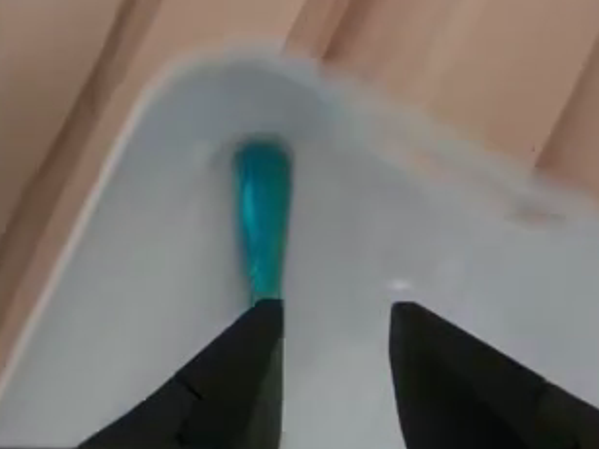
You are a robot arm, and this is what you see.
Question: The spot at (596, 80) — depth? Use inches. Reply in plain English.
Answer: The spot at (596, 80) sits 8 inches from the camera.

Question: Can you measure the iridescent teal utensil at pixel (261, 234) to the white tray at pixel (576, 290)? Use inches. Reply in plain English.
Answer: The segment joining the iridescent teal utensil at pixel (261, 234) and the white tray at pixel (576, 290) has a length of 4 inches.

Question: distance from camera to the iridescent teal utensil at pixel (261, 234)? Use inches. Reply in plain English.
Answer: Measured from the camera, the iridescent teal utensil at pixel (261, 234) is 8 inches away.

Question: Please tell me the depth of the white tray at pixel (576, 290) as seen from the camera. Use inches. Reply in plain English.
Answer: The distance from the camera to the white tray at pixel (576, 290) is 8 inches.

